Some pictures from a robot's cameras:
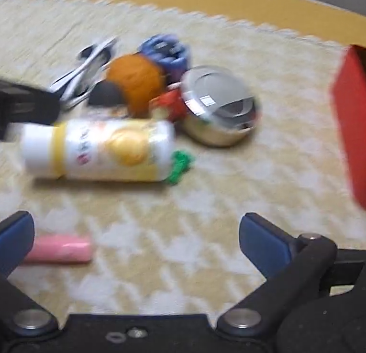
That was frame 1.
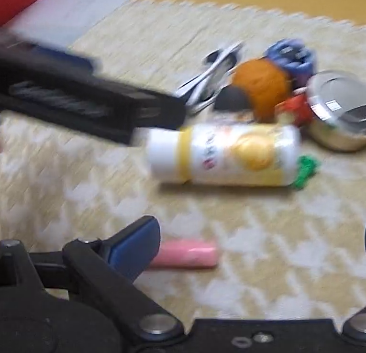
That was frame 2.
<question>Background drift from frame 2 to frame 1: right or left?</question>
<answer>left</answer>
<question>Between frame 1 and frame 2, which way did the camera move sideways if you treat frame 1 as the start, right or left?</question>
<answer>left</answer>
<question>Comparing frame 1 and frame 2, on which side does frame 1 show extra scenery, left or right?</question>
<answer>right</answer>
